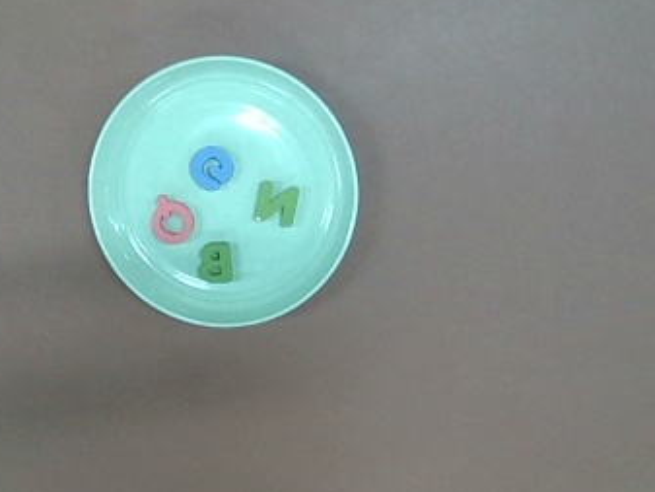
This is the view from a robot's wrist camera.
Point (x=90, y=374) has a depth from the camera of 0.59 metres.
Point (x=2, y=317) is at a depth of 0.59 metres.
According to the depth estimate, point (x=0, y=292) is 0.58 metres from the camera.
